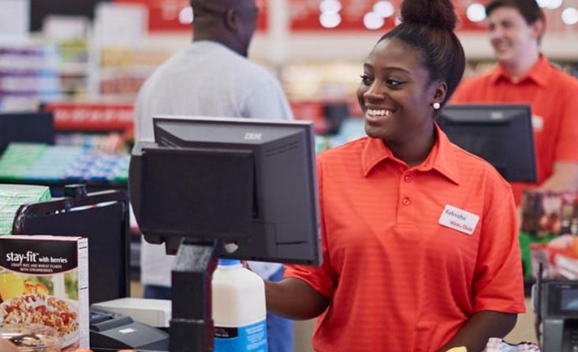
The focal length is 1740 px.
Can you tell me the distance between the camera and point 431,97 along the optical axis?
470cm

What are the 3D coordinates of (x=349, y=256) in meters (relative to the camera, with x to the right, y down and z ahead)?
(0.16, 0.21, 4.55)

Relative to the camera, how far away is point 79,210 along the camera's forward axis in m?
4.81

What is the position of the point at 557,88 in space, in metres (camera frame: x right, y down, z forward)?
(1.31, -0.43, 8.51)

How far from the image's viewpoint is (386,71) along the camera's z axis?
4598mm

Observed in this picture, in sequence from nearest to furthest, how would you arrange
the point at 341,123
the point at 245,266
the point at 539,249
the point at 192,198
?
the point at 192,198 → the point at 245,266 → the point at 539,249 → the point at 341,123

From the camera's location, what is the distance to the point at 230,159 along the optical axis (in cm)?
364

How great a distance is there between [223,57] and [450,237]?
261 centimetres

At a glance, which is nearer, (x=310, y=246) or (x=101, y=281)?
(x=310, y=246)

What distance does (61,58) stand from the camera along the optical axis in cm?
2122

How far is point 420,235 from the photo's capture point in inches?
176

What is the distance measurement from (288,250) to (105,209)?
130 cm

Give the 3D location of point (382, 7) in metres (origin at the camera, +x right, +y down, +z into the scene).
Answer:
(1.29, -2.32, 24.02)

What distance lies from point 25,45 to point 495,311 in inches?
554

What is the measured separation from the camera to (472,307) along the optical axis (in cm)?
464

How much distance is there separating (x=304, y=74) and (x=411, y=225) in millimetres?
21590

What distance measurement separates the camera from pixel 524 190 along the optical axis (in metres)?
7.40

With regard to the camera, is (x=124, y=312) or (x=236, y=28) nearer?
(x=124, y=312)

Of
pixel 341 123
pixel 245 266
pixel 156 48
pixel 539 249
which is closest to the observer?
pixel 245 266

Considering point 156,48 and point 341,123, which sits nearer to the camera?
point 341,123

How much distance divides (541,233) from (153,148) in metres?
3.78

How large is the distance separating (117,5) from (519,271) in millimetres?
23360

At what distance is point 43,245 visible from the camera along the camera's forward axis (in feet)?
13.4
